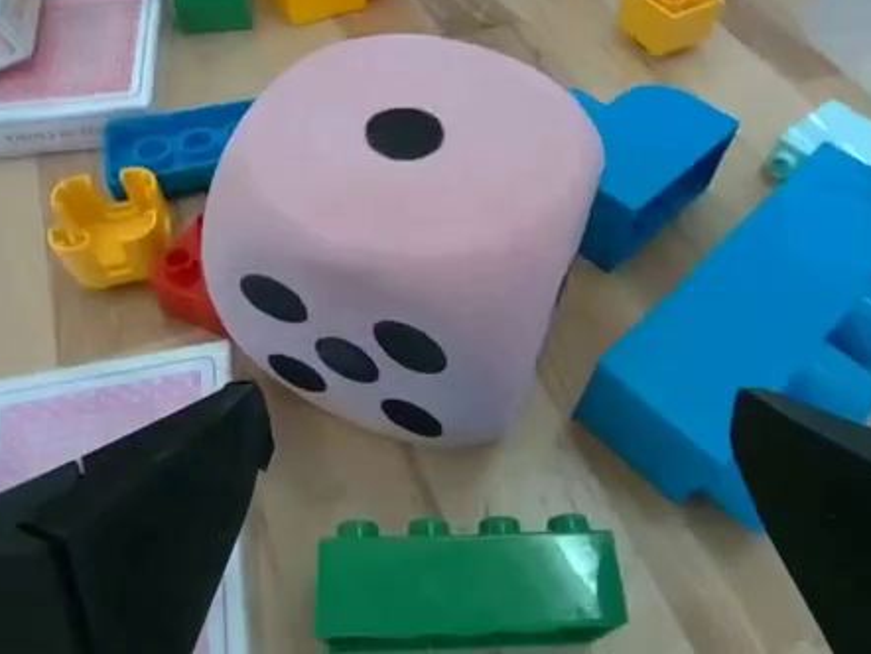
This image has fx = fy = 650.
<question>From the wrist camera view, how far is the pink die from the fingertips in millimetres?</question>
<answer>37 mm</answer>
